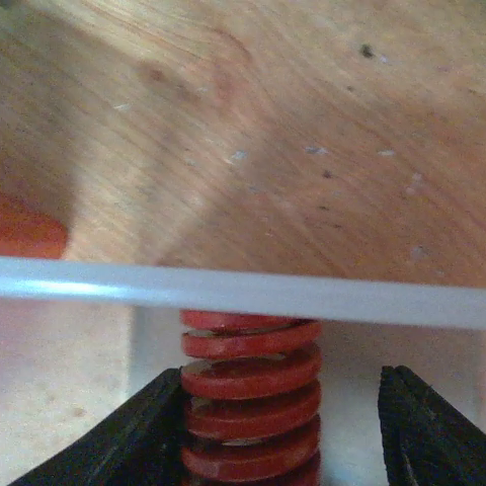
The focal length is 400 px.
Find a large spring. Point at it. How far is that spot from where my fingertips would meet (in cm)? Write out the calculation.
Where the fingertips would meet: at (286, 386), depth ≈ 9.5 cm
Large spring: at (252, 387), depth ≈ 7.4 cm
Forward = object depth − fingertip depth = 7.4 − 9.5 = -2.1 cm
Right of the fingertips ≈ -0.6 cm
Down from the fingertips ≈ -0.7 cm
Total distance = √(forward² + right² + down²) = √((-2.1)² + (-0.6)² + (-0.7)²) = 2.3 cm
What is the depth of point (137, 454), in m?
0.064
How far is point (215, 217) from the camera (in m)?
0.104
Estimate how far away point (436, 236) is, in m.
0.100
